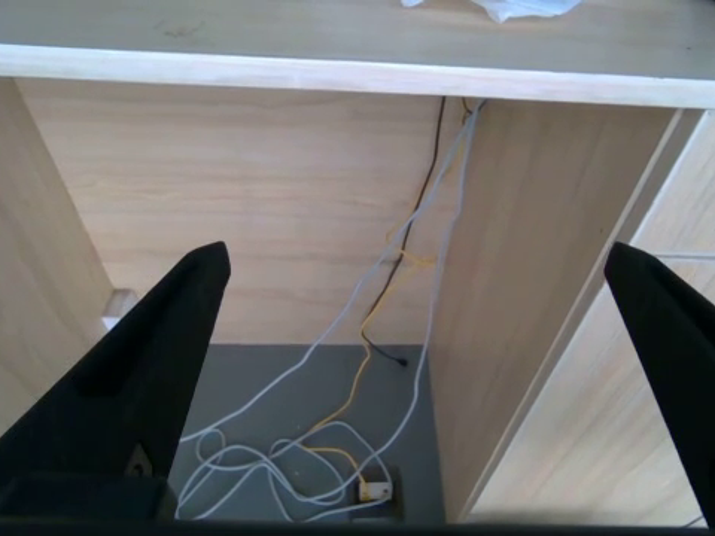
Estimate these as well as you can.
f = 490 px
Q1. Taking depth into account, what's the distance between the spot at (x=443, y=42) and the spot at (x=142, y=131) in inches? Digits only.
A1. 28.1

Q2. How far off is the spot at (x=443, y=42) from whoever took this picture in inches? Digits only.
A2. 11.9

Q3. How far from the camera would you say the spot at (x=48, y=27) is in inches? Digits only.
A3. 11.8

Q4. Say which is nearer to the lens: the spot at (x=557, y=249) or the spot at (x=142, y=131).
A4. spot at (x=557, y=249)

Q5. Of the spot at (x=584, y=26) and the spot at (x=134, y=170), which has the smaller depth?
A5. spot at (x=584, y=26)

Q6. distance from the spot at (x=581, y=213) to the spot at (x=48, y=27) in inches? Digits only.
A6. 16.8

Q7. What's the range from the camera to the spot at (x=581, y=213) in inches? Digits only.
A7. 17.9

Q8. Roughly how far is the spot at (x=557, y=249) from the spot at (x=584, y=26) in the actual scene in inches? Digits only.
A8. 9.0

